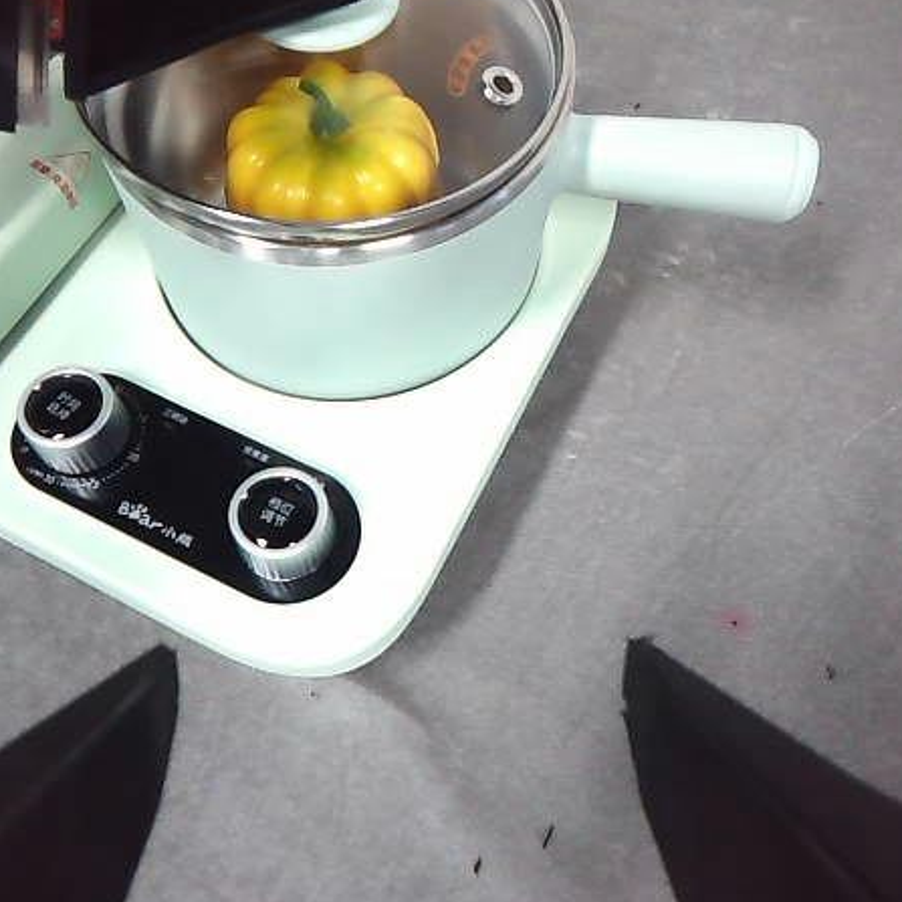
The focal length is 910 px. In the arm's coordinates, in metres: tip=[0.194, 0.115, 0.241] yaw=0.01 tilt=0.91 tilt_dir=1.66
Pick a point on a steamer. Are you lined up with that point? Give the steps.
Steamer: at (344, 299)
Spot straight below the gripper: (450, 873)
Error right in the picture ≈ -0.027 m
Error up in the picture ≈ 0.146 m
Picture right, in the arm's axes = (cos(yaw), sin(yaw)) = (cos(0.01), sin(0.01)) = (1.000, 0.010)
Picture up, in the arm's axes = (-sin(yaw), cos(yaw)) = (-0.010, 1.000)
Move = error right × picture right + error up × picture up = -0.027 × (1.000, 0.010) + 0.146 × (-0.010, 1.000) = (-0.028, 0.146) m
Goal = tip + move = (0.194, 0.115) + (-0.028, 0.146) = (0.166, 0.261) m
Length of the move = √((-0.028)² + 0.146²) = 0.149 m
Lined up (within 0.02 m)? 0.149 ≥ 0.02, so no
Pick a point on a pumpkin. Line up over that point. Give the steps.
Pumpkin: at (331, 144)
Spot straight below the gripper: (450, 873)
Error right in the picture ≈ -0.035 m
Error up in the picture ≈ 0.222 m
Picture right, in the arm's axes = (cos(yaw), sin(yaw)) = (cos(0.01), sin(0.01)) = (1.000, 0.010)
Picture up, in the arm's axes = (-sin(yaw), cos(yaw)) = (-0.010, 1.000)
Move = error right × picture right + error up × picture up = -0.035 × (1.000, 0.010) + 0.222 × (-0.010, 1.000) = (-0.037, 0.222) m
Goal = tip + move = (0.194, 0.115) + (-0.037, 0.222) = (0.157, 0.337) m
Length of the move = √((-0.037)² + 0.222²) = 0.225 m
Lined up before the move (within 0.02 m)? 0.225 ≥ 0.02, so no
